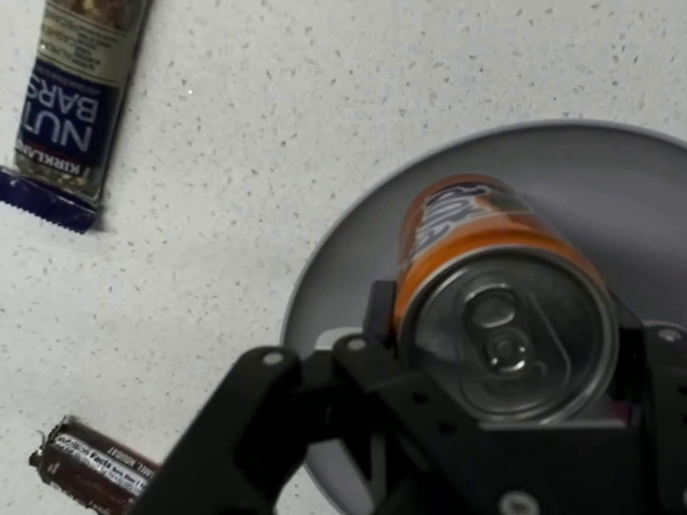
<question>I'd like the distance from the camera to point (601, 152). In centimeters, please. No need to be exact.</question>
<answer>Roughly 23 centimetres</answer>
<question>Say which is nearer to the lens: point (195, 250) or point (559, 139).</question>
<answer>Point (559, 139)</answer>
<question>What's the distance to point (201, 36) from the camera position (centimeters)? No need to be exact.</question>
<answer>Roughly 24 centimetres</answer>
